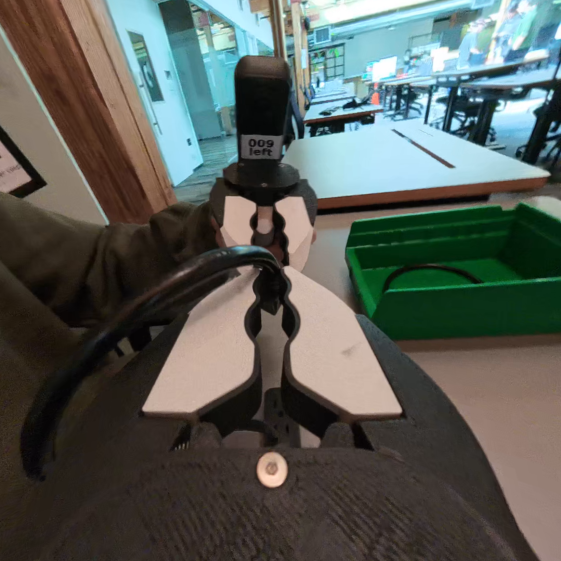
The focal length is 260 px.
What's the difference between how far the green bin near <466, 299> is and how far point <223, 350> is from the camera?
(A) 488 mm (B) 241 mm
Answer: (B) 241 mm
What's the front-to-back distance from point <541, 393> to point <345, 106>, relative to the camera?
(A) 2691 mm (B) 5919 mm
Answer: (A) 2691 mm
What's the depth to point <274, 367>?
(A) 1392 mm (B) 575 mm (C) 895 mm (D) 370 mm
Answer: (D) 370 mm
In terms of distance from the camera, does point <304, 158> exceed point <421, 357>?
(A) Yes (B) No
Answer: (A) Yes
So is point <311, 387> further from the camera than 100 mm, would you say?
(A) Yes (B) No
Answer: (B) No
